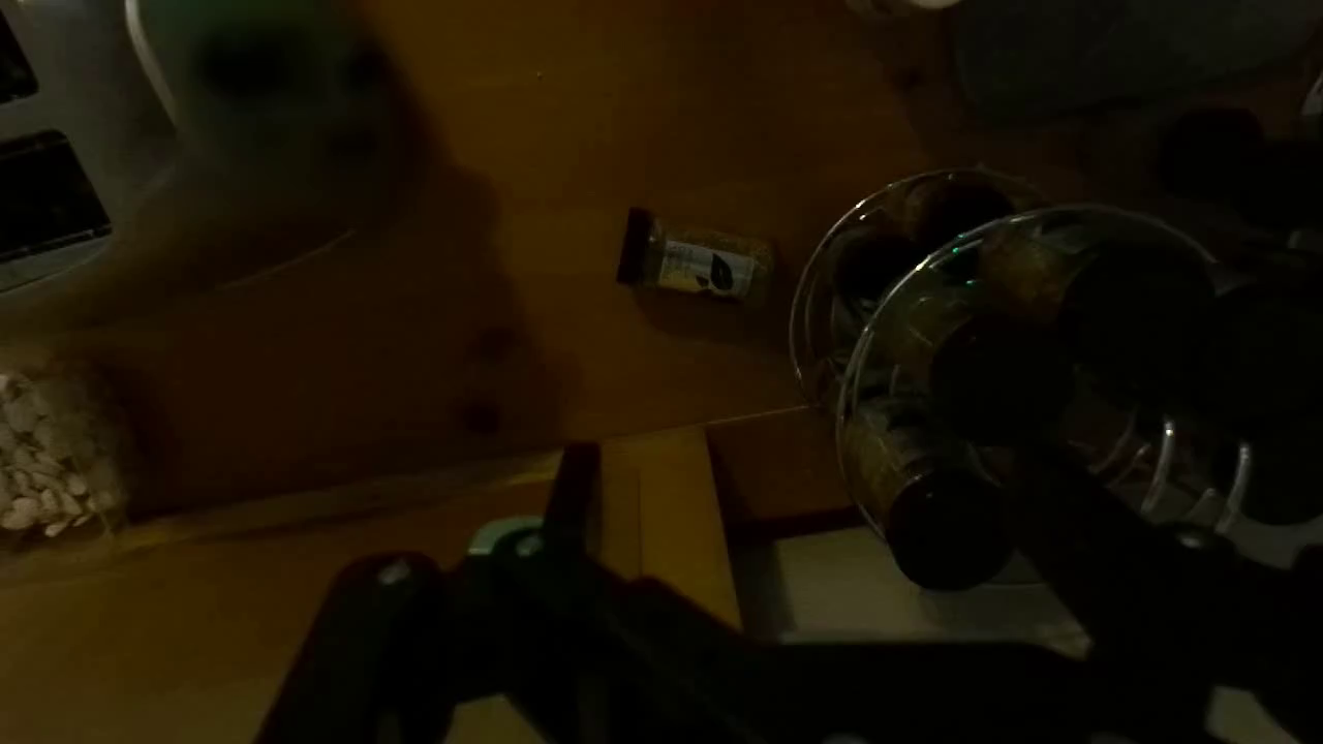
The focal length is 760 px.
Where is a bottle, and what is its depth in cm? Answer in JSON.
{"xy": [930, 502], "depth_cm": 27.9}
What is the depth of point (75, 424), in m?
0.468
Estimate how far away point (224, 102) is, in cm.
28.9
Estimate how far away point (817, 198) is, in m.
0.459
